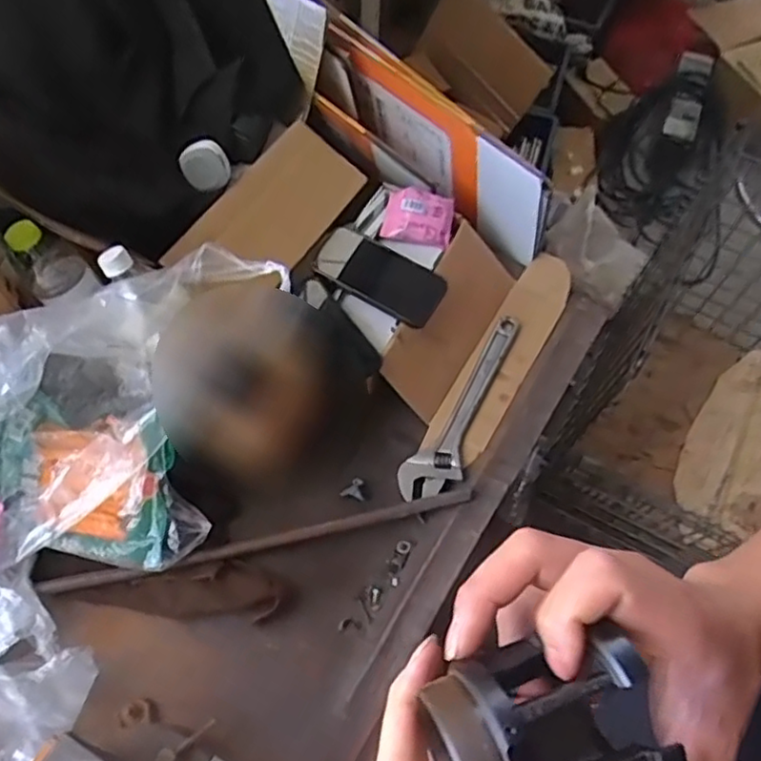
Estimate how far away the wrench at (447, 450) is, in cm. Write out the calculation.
Opposite edges: (519, 327), (402, 498)
Actual size parallel to the image plane ~ 26.8 cm
Apparent size = sqrt((519 - 402)**2 + (498 - 327)**2) = 207 px
Focal length ~ 650 px
Depth = focal length * actual size / apparent size = 650 * 26.8 / 207 = 84.2 cm
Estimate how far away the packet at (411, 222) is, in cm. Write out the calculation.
Opposite edges: (384, 211), (453, 222)
Actual size parallel to the image plane ~ 9.2 cm
Apparent size = sqrt((453 - 384)**2 + (222 - 211)**2) = 70 px
Depth = focal length * actual size / apparent size = 650 * 9.2 / 70 = 85.4 cm
